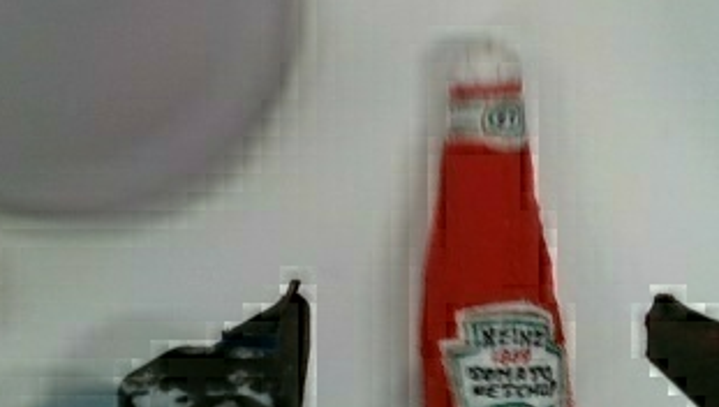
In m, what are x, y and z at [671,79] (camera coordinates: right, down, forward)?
(0.155, -0.062, 0.360)

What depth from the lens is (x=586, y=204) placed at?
359 millimetres

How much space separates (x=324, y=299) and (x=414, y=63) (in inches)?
4.85

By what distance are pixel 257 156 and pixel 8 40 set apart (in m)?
0.128

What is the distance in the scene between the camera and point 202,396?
107 millimetres

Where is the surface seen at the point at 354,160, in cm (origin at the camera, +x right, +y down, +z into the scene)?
(-0.2, -2.1, 35.0)

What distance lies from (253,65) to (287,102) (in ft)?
0.079

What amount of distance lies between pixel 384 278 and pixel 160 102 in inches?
5.44

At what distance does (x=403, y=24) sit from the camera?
13.53 inches

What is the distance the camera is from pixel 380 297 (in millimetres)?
349

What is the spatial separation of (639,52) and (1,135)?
0.313 metres

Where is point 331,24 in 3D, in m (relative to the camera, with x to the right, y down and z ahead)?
(-0.013, -0.086, 0.340)

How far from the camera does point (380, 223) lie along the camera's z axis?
0.352 metres

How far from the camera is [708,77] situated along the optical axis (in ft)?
1.186

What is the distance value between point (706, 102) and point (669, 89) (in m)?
0.020

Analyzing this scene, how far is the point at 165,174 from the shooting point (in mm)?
347

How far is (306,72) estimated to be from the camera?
34.4 centimetres

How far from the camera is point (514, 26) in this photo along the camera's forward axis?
350 mm
